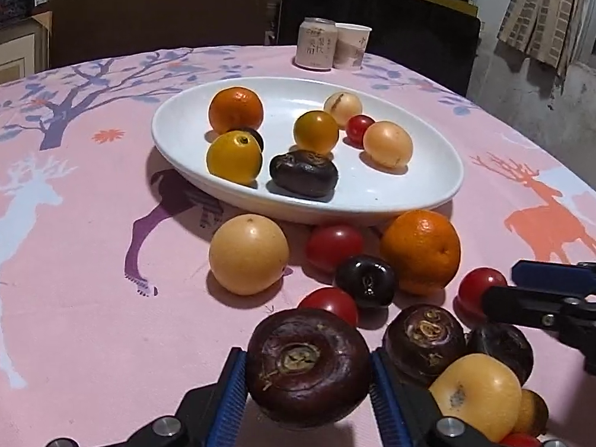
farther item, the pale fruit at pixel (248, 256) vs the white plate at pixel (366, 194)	The white plate.
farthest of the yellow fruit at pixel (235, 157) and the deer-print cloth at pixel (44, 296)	The yellow fruit.
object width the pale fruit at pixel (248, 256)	1.6 in.
